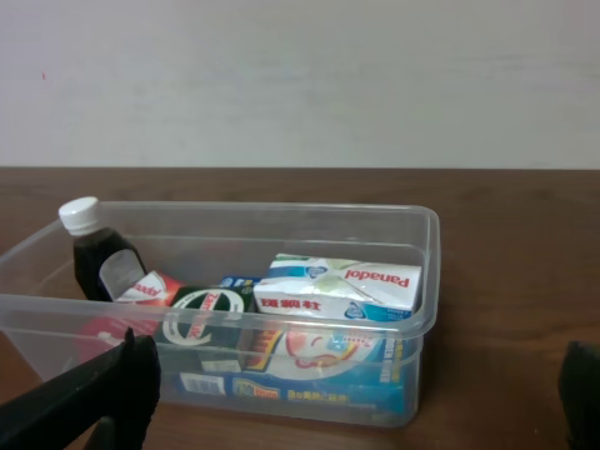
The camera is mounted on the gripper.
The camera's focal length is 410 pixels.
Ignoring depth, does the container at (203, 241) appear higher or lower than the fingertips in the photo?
Higher.
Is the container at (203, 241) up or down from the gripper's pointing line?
Down.
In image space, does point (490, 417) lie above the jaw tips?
No.
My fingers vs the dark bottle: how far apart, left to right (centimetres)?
Left: 21.1 centimeters.
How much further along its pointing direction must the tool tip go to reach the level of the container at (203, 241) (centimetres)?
About 24.8 centimeters.
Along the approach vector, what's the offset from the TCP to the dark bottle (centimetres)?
About 21.9 centimeters.
